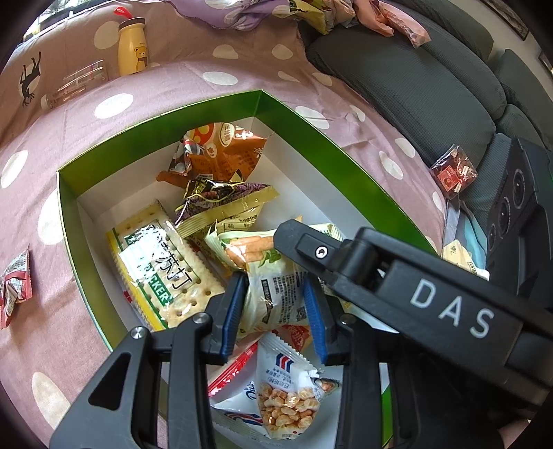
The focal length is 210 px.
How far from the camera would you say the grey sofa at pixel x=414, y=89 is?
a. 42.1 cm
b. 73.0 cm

a.

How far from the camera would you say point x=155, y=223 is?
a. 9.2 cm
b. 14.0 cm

b.

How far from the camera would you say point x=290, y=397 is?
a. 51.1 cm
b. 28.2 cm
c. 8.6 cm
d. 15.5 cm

c.

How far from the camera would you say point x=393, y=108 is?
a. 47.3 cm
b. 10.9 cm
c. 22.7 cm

a.

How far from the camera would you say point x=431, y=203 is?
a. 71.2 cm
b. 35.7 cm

b.

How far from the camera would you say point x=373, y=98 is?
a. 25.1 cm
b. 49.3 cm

b.

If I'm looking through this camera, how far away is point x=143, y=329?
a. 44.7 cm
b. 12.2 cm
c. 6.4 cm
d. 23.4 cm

c.

